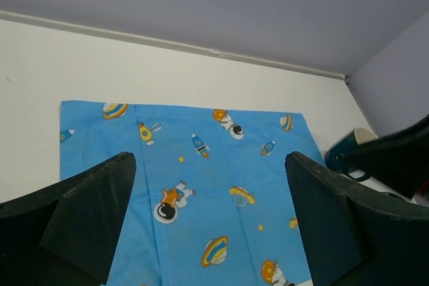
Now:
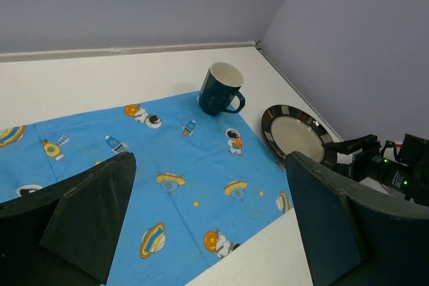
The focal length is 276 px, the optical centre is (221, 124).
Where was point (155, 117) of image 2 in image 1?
[239, 128]
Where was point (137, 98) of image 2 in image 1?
[226, 104]
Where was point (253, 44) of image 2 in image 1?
[343, 78]
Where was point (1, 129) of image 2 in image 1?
[109, 102]
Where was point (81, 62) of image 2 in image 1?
[184, 57]
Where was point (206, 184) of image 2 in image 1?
[273, 210]
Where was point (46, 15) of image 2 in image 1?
[170, 7]
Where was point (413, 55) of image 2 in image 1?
out of view
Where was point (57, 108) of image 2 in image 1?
[157, 95]
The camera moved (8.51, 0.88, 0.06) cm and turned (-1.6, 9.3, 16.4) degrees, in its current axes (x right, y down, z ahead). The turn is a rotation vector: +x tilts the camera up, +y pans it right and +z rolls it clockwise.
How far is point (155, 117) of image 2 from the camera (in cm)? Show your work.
Match in image 1: (239, 128)
Lens distortion: small
Without the rotation = (239, 128) rotated by (1.6, -9.3, -16.4) degrees = (194, 122)
Parallax in x = 194 - 155 = 39 px
Pixels from centre = 194 - 221 = -27 px
Depth = (focal length * move right - pixels from centre * move ahead) / parallax = (276 * 8.51 - (-27) * 0.06) / 39 = (2348.76 - (-1.62)) / 39 = 2350.38 / 39 = 60.3 cm
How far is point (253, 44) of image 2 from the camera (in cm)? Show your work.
Match in image 1: (343, 78)
Lens distortion: small
Without the rotation = (343, 78) rotated by (1.6, -9.3, -16.4) degrees = (276, 48)
Parallax in x = 276 - 253 = 23 px
Pixels from centre = 276 - 221 = 55 px
Depth = (focal length * move right - pixels from centre * move ahead) / parallax = (276 * 8.51 - 55 * 0.06) / 23 = (2348.76 - 3.3) / 23 = 2345.46 / 23 = 102.0 cm
